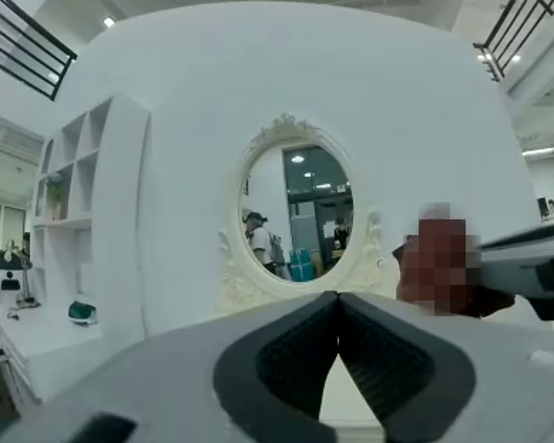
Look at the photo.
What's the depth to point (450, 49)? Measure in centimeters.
67cm from the camera.
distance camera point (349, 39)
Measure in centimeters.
Around 85cm.
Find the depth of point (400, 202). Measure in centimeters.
About 73cm from the camera.
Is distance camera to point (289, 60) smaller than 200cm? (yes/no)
Yes.
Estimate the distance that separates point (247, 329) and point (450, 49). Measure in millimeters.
Around 1423mm, point to point.
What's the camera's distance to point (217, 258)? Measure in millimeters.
967mm, roughly.
